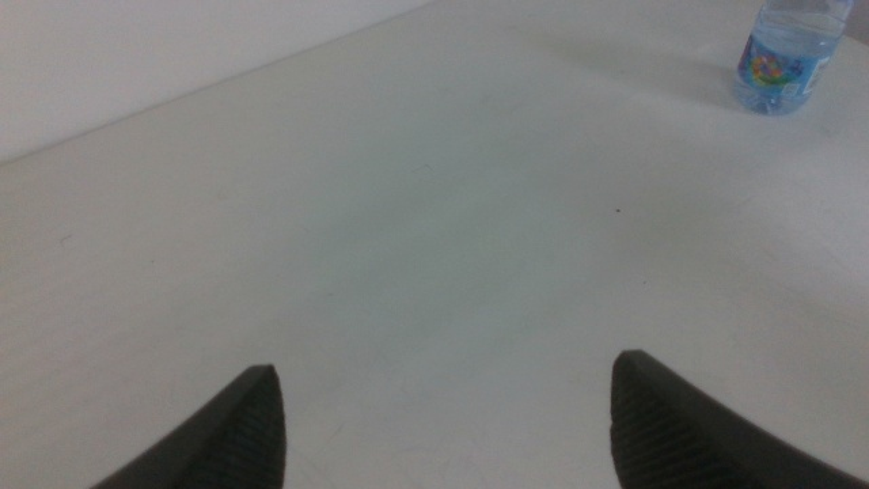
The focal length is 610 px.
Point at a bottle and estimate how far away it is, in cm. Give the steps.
Position in the image: (797, 29)
Edge pixels: (751, 35), (825, 65)
Size in pixels = √((825 − 751)² + (65 − 35)²) = 80 px
Real size ≈ 6.1 cm
Depth = focal length × real size ÷ size in pixels = 610 × 6.1 ÷ 80 = 46.5 cm
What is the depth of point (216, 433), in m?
0.090
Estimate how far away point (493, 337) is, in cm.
39.4
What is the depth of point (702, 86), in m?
0.566
